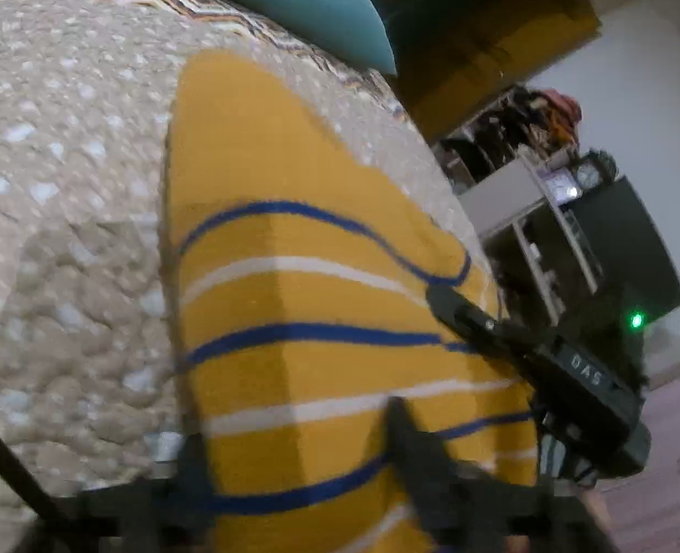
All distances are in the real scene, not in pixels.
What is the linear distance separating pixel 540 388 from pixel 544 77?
105.89 inches

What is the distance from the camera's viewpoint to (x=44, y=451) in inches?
2.65

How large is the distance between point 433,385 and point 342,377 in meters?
0.05

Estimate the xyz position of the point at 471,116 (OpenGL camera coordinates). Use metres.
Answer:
(0.967, 1.182, -2.136)

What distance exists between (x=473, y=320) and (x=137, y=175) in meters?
0.19

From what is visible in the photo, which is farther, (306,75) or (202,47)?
(306,75)

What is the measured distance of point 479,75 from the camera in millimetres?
2111

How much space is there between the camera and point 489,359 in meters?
0.17

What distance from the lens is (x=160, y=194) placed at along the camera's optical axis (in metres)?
0.15

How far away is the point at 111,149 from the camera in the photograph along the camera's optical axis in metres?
0.14

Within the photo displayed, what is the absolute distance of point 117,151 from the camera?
14.6cm

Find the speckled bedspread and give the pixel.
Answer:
[16, 167]

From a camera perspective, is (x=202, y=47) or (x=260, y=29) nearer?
(x=202, y=47)

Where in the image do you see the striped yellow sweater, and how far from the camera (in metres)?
(317, 332), 0.099 metres

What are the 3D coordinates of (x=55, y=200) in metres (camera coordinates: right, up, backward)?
(-0.126, 0.040, -0.110)

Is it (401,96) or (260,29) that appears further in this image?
(401,96)

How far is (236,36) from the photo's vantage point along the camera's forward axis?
12.39 inches

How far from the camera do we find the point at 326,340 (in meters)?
0.10
